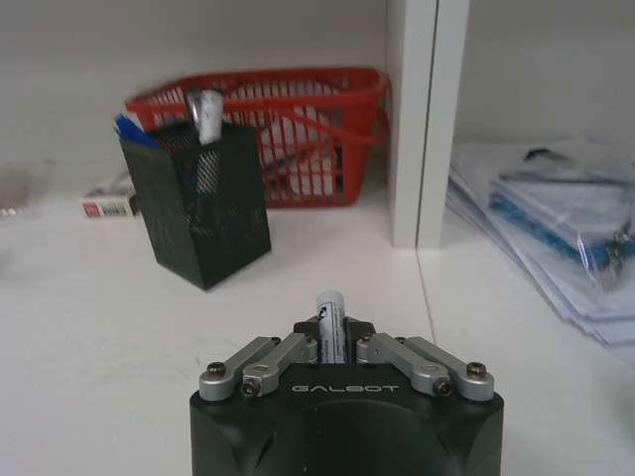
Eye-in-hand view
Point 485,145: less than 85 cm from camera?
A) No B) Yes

B)

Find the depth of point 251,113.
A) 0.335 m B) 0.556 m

A)

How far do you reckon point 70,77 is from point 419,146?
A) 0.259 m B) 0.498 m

B)

